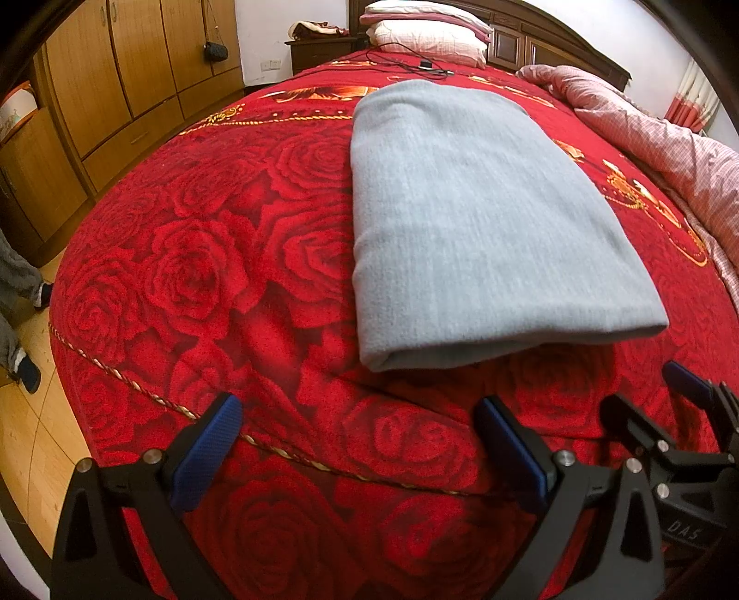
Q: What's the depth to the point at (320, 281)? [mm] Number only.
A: 124
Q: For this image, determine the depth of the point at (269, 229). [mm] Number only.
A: 140
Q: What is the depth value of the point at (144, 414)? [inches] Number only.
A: 4
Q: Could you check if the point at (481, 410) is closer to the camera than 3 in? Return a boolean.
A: false
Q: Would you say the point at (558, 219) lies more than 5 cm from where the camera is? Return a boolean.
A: true
